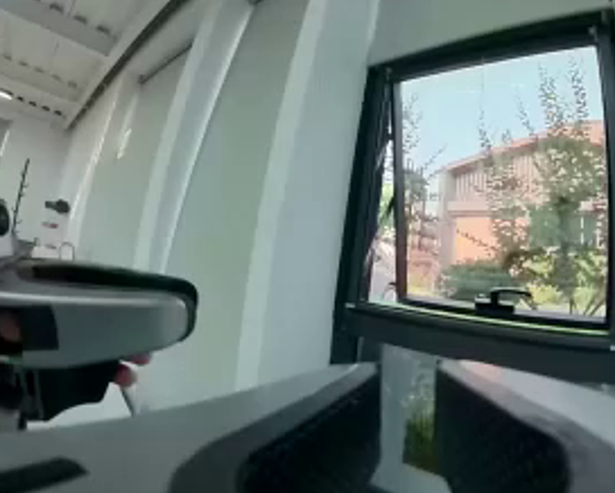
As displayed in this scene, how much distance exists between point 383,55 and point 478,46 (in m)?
0.30

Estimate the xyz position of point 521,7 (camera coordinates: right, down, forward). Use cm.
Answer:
(51.4, -60.6, 61.7)

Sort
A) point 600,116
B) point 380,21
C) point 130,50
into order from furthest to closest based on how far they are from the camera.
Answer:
1. point 130,50
2. point 380,21
3. point 600,116

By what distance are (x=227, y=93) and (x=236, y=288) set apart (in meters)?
0.96

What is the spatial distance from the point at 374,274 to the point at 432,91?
63.9 centimetres

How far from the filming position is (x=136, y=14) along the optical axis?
2277 millimetres

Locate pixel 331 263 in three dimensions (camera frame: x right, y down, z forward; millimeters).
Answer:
(63, 47, 947)

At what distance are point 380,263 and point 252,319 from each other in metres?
0.48

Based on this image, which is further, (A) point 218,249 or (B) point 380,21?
(A) point 218,249

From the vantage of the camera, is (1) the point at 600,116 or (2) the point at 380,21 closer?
(1) the point at 600,116

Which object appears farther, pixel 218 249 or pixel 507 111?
pixel 218 249

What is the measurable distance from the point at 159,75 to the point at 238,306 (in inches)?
89.40

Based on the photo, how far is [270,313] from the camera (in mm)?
808

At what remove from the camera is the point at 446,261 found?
3.244 ft

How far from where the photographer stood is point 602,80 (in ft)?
1.69

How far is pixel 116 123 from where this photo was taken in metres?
2.90

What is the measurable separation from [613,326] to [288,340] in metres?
0.72

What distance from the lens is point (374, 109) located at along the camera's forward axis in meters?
0.99

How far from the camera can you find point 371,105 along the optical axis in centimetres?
99.2

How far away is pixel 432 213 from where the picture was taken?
3.310 ft

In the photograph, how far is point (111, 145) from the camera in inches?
114.31

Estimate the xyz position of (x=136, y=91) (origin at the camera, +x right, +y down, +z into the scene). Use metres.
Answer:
(-1.644, -1.360, 2.967)

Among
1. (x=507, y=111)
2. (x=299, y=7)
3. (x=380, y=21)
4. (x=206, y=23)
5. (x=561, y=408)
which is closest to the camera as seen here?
(x=561, y=408)
